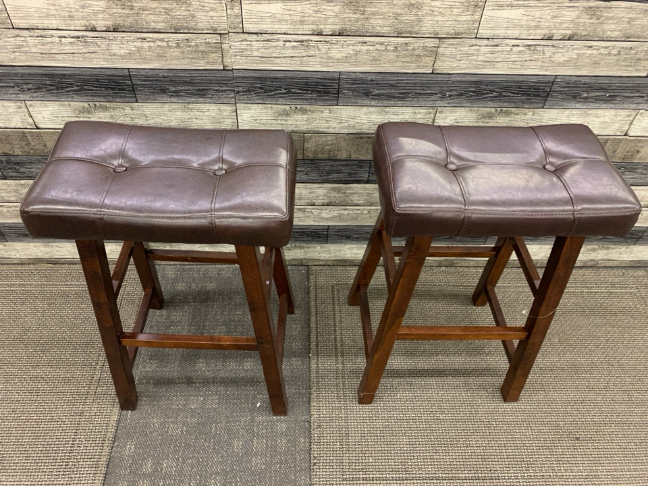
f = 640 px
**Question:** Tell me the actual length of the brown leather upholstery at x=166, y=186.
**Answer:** 46.7 cm

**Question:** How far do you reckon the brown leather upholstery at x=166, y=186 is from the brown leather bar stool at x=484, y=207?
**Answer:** 56.4 cm

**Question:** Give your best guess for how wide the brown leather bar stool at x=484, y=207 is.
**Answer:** 47.0 cm

